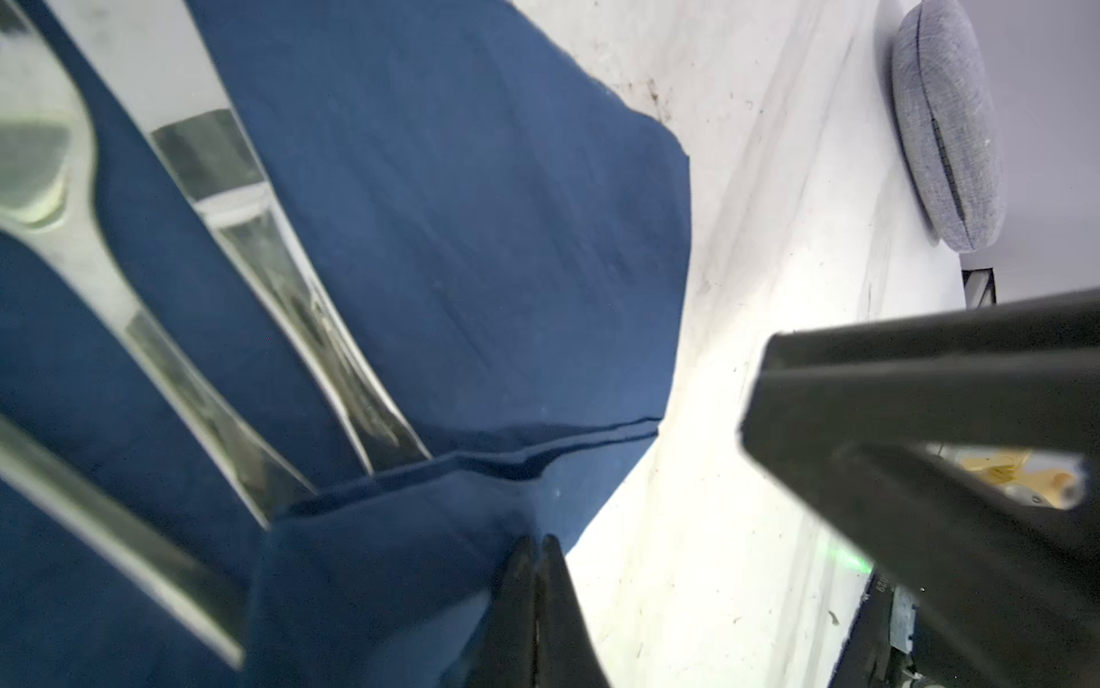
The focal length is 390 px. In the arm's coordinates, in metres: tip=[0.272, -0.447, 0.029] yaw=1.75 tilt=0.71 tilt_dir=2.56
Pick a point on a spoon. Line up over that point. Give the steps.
Spoon: pixel (235, 442)
Going straight down, the gripper lands at: (524, 551)
Error right in the picture ≈ -0.059 m
Error up in the picture ≈ 0.034 m
Picture right, in the arm's axes = (cos(yaw), sin(yaw)) = (cos(1.75), sin(1.75)) = (-0.178, 0.984)
Picture up, in the arm's axes = (-sin(yaw), cos(yaw)) = (-0.984, -0.178)
Move = error right × picture right + error up × picture up = -0.059 × (-0.178, 0.984) + 0.034 × (-0.984, -0.178) = (-0.023, -0.064) m
New position = tip + move = (0.272, -0.447) + (-0.023, -0.064) = (0.249, -0.511) m
Length of the move = √((-0.023)² + (-0.064)²) = 0.068 m
Lined up to begin with (within 0.02 m)? 0.068 ≥ 0.02, so no
